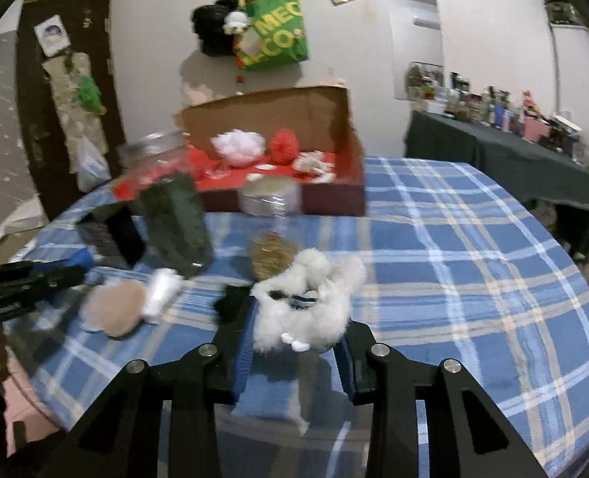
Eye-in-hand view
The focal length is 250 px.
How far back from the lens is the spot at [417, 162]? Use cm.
41.9 cm or so.
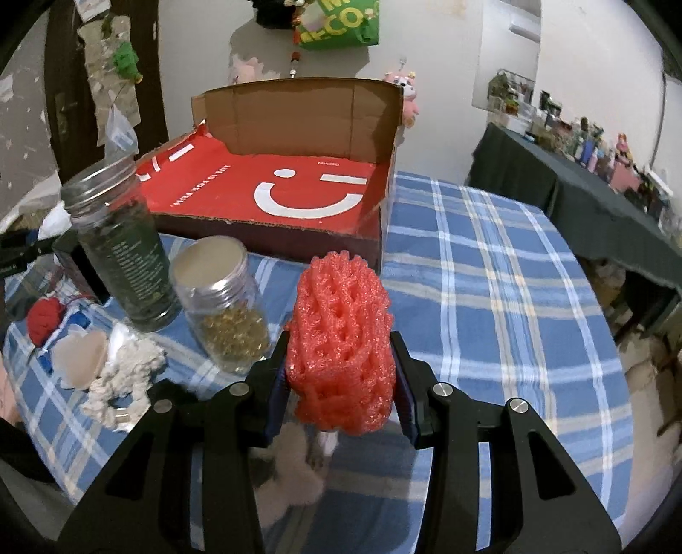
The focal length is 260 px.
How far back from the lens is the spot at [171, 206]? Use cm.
29.6 cm or so.
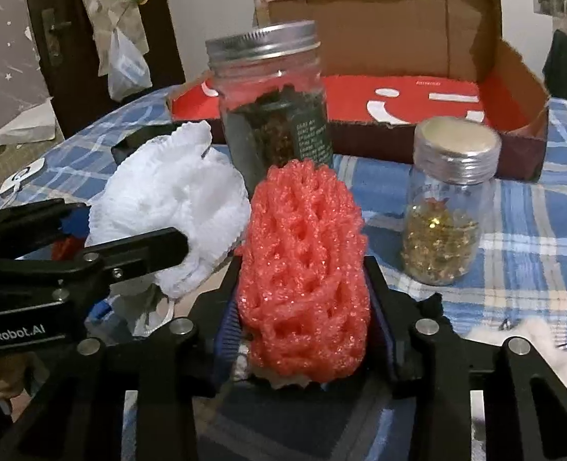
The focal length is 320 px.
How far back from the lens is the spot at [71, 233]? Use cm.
16.0 cm or so.
